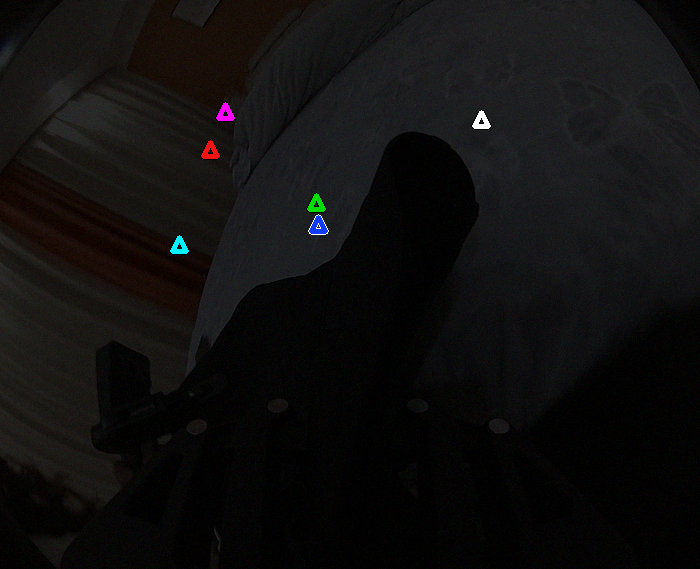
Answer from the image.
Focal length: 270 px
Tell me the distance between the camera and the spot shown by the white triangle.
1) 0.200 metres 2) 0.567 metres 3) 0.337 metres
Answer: 1)
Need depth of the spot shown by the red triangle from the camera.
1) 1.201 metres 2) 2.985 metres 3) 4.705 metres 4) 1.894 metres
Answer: 4)
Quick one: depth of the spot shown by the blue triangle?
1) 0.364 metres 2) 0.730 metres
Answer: 1)
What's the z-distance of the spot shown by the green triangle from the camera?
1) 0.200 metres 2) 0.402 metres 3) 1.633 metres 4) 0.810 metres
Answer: 2)
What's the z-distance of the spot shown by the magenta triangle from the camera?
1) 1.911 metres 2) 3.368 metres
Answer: 1)
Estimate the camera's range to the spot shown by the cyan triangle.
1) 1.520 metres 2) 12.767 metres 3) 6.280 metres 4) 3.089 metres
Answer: 1)
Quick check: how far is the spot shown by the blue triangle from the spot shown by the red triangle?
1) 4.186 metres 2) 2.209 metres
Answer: 2)
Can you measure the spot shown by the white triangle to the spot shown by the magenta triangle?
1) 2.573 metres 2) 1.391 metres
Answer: 1)
